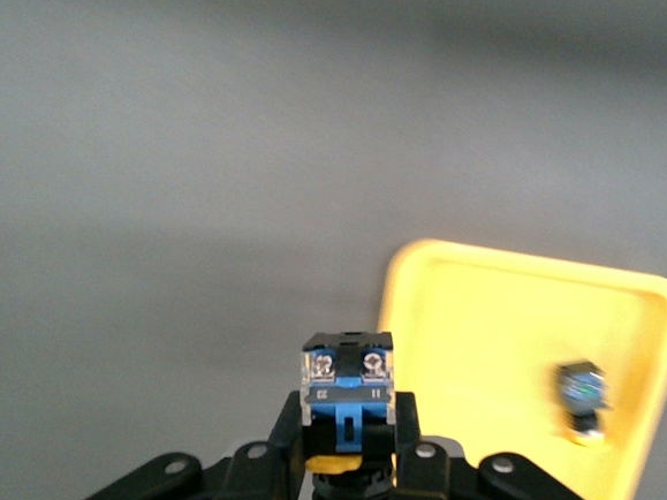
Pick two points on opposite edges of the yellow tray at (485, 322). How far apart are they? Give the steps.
Physical span: about 27.3 cm
Opposite edges: (381, 314), (661, 407)
Span in pixels = sqrt((661 - 381)^2 + (407 - 314)^2) = 295 px
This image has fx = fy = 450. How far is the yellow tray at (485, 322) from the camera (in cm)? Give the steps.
Distance from the camera = focal length * physical span / span in pixels = 450 * 27.3 / 295 = 41.6 cm
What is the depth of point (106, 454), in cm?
48.9
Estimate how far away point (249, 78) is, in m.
0.393
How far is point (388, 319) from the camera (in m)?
0.402
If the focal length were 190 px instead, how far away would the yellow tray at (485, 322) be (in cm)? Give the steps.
Distance from the camera = focal length * physical span / span in pixels = 190 * 27.3 / 295 = 17.6 cm
